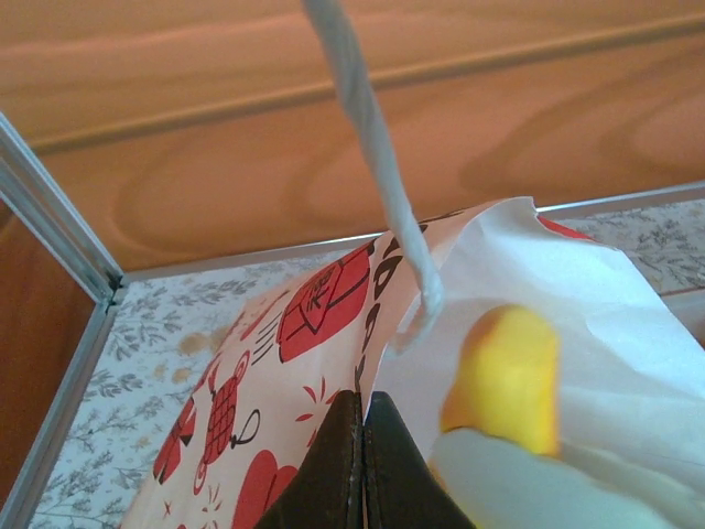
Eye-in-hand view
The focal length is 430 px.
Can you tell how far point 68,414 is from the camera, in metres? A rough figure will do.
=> It's 0.44 m away.
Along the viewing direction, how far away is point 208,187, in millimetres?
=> 516 mm.
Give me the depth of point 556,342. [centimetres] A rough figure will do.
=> It's roughly 16 cm from the lens.
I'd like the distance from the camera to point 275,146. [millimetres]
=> 484 mm from the camera.
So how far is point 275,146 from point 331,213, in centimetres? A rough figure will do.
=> About 11 cm, straight-line.
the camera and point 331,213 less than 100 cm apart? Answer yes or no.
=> Yes.
